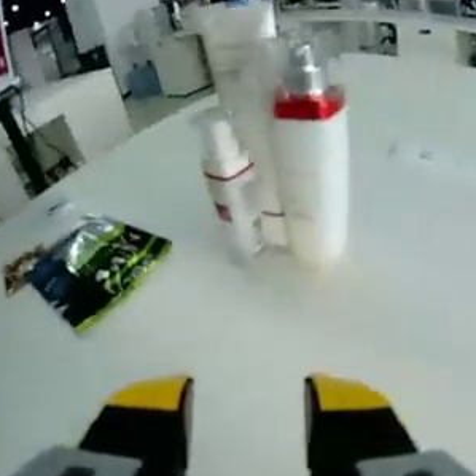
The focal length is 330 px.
[request] A curtain is raised over the photo from its bottom edge. Which of the tall tube or the small bottle at (233, 191) gets covered first?
(A) the small bottle
(B) the tall tube
[reply] A
[request] To put a marker next to the tall tube on the side farthest from the big bottle at (311, 175), should it go on the left or right of the tall tube in the photo?
(A) right
(B) left
[reply] B
[request] Quick one: tapping the big bottle at (311, 175) to move it farther from the tall tube. right or left side, as seen in the image?
(A) right
(B) left
[reply] B
